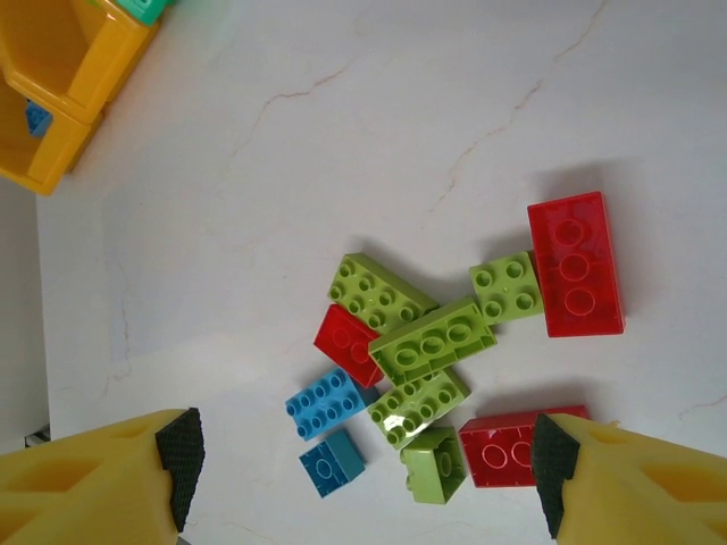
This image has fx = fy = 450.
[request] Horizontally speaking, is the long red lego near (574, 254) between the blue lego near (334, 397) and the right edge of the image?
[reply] yes
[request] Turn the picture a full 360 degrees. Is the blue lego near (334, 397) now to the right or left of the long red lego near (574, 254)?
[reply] left
